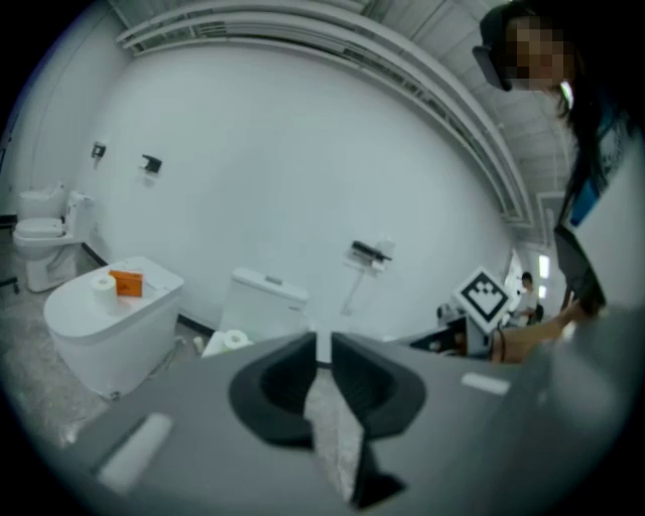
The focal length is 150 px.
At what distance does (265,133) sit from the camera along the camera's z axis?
0.826 m

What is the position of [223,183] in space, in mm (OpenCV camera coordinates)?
(-656, -483, 828)

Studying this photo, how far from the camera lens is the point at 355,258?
1075 mm

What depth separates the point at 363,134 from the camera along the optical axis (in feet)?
3.122

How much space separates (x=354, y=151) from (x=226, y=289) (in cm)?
133.0

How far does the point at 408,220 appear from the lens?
112.7 cm

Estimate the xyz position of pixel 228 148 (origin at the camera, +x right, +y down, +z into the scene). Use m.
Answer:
(-0.646, -0.739, 0.795)

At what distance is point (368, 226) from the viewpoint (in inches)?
41.76

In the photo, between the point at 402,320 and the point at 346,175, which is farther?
the point at 402,320

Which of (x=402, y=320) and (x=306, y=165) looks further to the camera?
(x=402, y=320)

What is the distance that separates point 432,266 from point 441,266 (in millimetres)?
147

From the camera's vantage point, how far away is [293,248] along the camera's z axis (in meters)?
0.978

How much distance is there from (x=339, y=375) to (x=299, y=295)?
612 mm

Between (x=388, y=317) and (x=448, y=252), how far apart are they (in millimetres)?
913

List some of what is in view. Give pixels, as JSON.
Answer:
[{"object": "small white roll", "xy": [102, 283]}]

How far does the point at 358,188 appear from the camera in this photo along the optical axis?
3.300ft

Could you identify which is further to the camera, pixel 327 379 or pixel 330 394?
pixel 327 379

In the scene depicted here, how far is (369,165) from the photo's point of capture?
0.997 m
